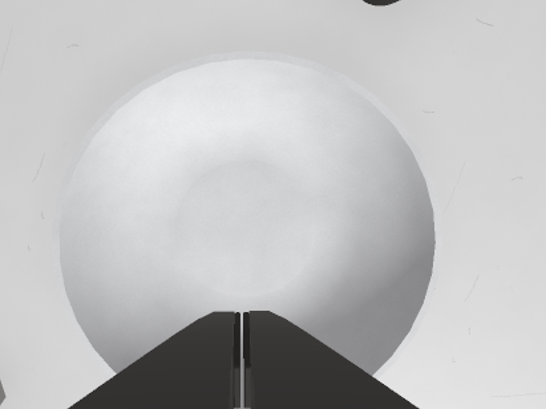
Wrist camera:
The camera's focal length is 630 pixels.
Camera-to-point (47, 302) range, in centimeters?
29.7 cm.
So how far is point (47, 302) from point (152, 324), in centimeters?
5.4 cm.
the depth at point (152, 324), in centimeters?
28.7 cm.
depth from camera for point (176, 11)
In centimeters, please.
27.6 cm.
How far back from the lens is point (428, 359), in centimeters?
31.9 cm.
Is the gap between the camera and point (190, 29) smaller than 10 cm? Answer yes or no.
No.
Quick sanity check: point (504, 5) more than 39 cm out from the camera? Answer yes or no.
No.
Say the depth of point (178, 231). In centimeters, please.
29.2 cm.
